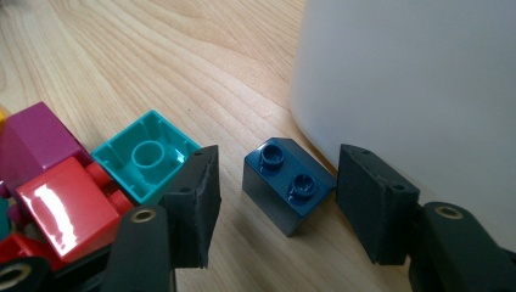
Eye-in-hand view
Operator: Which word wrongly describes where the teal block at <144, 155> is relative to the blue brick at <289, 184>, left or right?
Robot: right
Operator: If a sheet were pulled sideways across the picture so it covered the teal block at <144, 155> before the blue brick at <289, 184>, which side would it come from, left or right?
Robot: left
